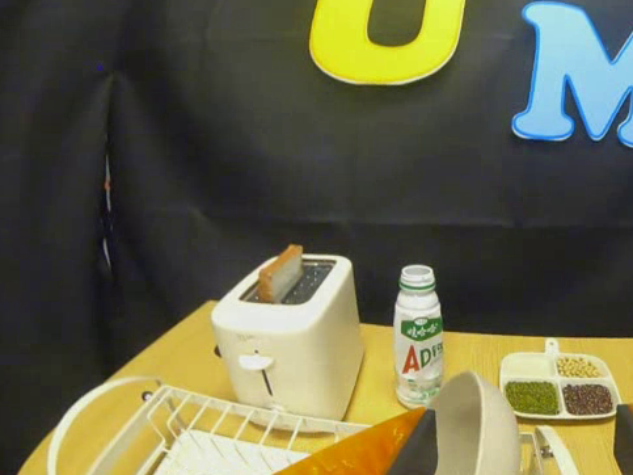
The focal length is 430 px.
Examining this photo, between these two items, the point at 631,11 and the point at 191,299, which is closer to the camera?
the point at 631,11

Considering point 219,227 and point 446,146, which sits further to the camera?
point 219,227

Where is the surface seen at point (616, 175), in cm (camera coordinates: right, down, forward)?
(34.7, -9.1, 41.2)

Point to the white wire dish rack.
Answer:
[169, 437]

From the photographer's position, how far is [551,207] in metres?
0.45

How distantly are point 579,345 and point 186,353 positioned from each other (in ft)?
1.58

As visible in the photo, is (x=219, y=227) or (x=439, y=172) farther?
(x=219, y=227)

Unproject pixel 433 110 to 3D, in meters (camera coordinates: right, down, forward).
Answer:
(0.124, -0.167, 0.465)

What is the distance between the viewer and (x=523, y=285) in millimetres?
482

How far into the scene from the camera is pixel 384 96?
47.6 centimetres

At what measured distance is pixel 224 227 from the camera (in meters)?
0.60

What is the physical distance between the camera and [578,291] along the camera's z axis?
459 mm

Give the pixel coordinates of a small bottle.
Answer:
(420, 340)

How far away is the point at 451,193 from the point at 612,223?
20.7 cm

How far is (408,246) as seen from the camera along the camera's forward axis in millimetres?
523

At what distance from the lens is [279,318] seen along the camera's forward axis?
1.066 ft

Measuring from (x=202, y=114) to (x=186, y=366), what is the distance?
0.35 metres

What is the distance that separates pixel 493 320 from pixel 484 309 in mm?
23

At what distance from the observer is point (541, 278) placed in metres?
0.47

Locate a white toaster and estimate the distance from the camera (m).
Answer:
[290,347], 0.317 m
